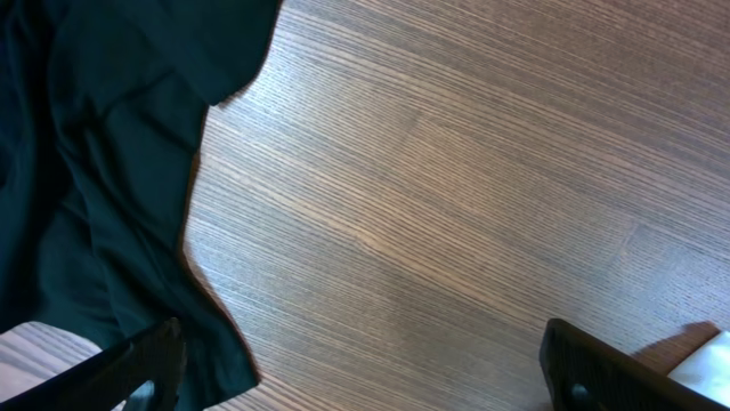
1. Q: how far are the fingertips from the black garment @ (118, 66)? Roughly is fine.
About 25 centimetres.
